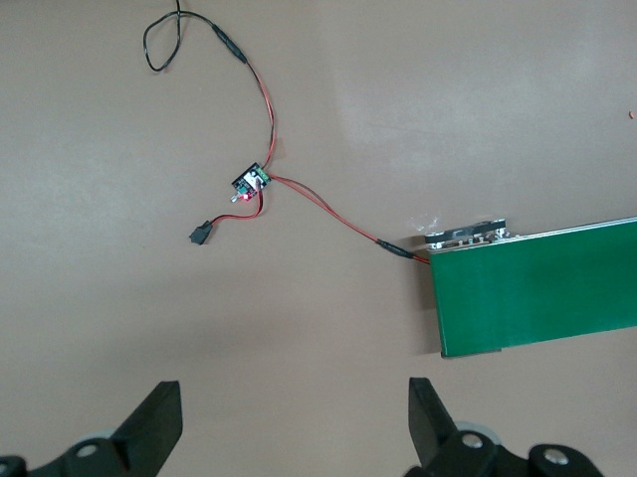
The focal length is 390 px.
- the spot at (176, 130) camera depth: 0.57m
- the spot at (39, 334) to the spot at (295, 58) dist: 0.58m
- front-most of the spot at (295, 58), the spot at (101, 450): the spot at (101, 450)
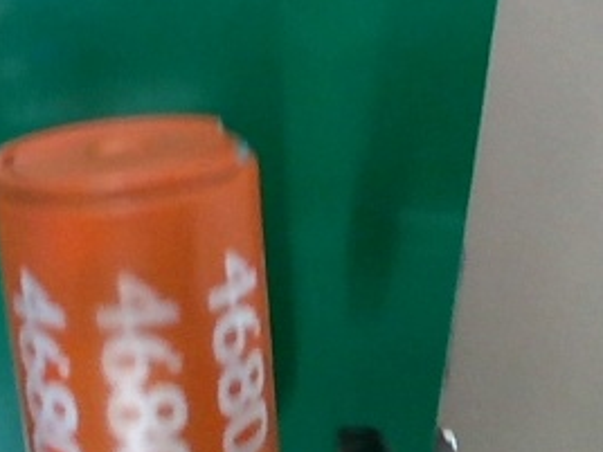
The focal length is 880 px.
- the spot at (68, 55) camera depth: 0.15m
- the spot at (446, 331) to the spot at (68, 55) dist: 0.09m
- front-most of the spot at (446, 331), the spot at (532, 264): the spot at (446, 331)
